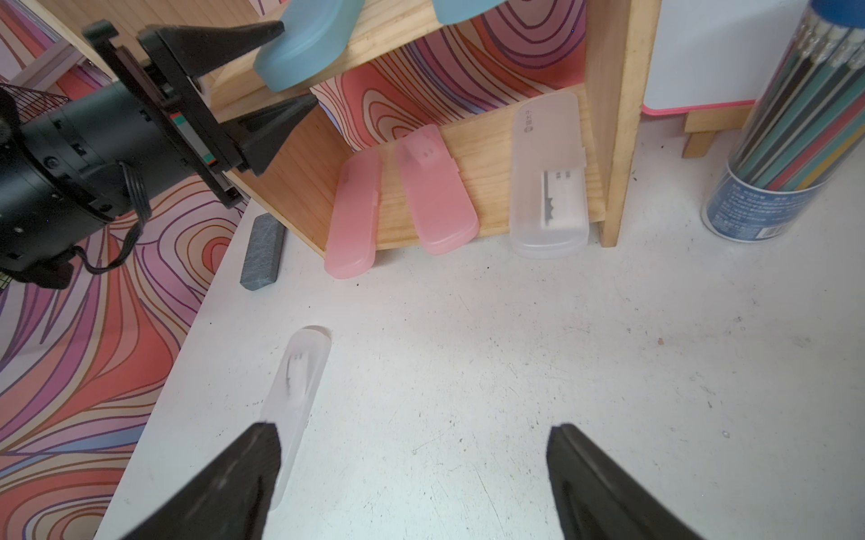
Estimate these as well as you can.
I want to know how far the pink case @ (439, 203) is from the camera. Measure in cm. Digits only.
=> 38.5
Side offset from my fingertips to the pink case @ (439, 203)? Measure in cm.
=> right: 2.5
